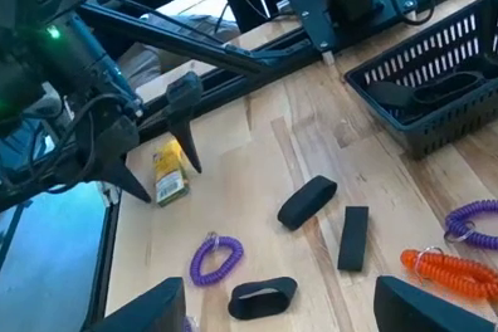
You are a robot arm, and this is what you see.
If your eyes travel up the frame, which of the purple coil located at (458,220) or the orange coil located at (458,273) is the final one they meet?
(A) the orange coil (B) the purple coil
(B) the purple coil
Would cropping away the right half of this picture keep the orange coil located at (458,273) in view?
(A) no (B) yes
(A) no
